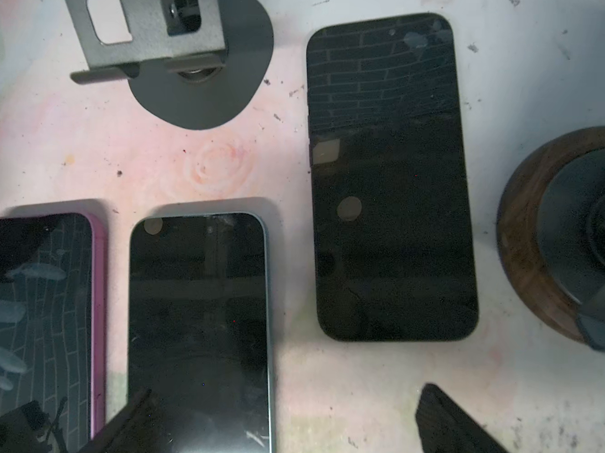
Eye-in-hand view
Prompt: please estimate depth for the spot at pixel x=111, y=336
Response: Approx. 15.7 centimeters.

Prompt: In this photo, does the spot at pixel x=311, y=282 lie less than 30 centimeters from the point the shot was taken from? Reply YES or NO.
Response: YES.

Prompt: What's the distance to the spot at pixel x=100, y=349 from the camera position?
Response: Approx. 15.1 centimeters.

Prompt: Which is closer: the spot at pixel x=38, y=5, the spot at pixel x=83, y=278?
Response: The spot at pixel x=83, y=278.

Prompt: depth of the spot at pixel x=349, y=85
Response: Approx. 15.8 centimeters.

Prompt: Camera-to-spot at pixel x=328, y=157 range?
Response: Approx. 15.5 centimeters.

